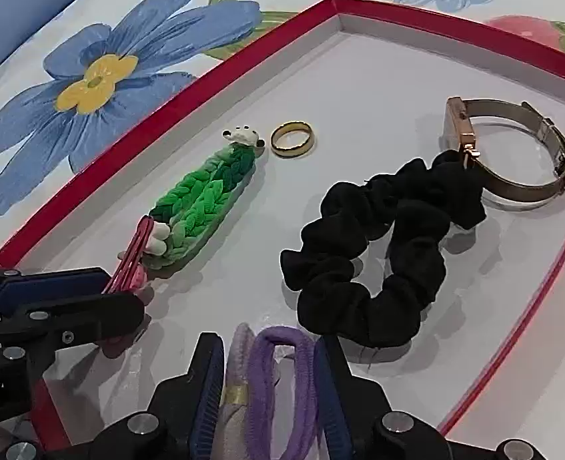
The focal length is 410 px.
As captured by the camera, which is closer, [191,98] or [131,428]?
[131,428]

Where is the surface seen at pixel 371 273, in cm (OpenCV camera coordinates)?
(3.4, 1.6, 15.2)

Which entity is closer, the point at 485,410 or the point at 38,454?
the point at 38,454

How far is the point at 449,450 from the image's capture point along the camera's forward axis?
6.8 cm

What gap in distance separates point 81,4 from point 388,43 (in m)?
0.410

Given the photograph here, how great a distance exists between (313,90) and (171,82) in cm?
10.1

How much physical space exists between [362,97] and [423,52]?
0.181 feet

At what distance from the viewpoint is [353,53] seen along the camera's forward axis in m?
0.243

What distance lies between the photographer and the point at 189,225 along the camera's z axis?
178mm

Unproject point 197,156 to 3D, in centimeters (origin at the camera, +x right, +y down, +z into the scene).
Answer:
(-4.7, -4.1, 22.3)

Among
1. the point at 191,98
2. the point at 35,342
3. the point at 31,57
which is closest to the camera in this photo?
the point at 35,342

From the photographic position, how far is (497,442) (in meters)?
0.103

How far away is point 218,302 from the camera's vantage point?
0.166 meters

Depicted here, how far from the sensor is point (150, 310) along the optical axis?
6.79 inches

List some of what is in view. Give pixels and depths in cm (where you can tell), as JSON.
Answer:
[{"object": "watch", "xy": [512, 155], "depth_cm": 16.4}, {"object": "purple hair tie", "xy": [279, 399]}]

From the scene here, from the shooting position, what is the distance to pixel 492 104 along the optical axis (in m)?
0.175

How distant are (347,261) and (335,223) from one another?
15 mm

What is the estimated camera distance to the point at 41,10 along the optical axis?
420 millimetres
